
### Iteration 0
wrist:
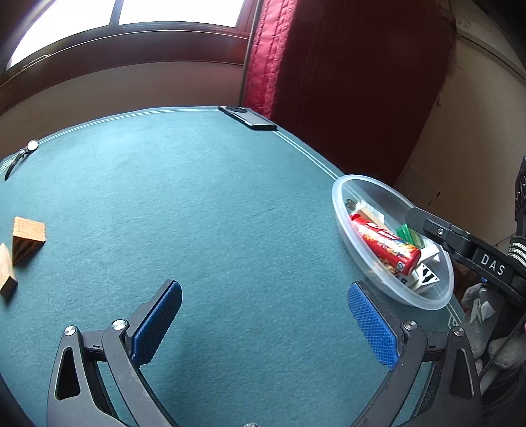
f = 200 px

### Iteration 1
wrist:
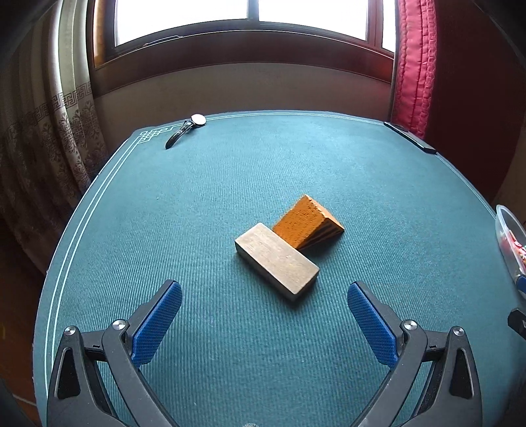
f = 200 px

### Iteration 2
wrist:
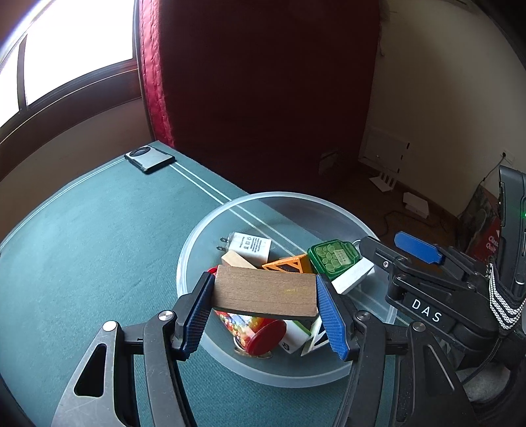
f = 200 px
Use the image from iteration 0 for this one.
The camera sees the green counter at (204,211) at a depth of 0.19 m.
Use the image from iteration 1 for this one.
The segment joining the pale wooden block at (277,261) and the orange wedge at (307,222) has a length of 0.04 m.

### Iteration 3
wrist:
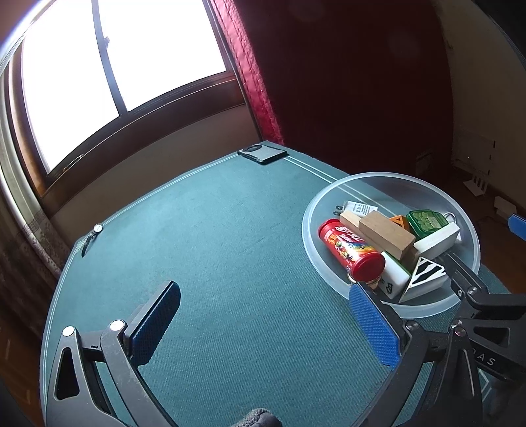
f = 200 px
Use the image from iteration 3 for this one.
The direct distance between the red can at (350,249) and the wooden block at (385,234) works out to 0.04 m.
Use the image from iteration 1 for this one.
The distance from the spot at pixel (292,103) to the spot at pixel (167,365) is 0.67 m.
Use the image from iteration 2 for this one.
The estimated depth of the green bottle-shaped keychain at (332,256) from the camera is 0.20 m.
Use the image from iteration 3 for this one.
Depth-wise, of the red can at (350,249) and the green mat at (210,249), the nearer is the red can.
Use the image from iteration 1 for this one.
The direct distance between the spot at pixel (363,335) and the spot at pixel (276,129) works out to 0.32 m.
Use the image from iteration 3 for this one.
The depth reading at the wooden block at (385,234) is 0.17 m.
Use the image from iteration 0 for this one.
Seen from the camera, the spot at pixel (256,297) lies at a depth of 0.14 m.
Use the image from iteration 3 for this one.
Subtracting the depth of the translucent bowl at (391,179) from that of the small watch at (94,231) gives 0.18 m.
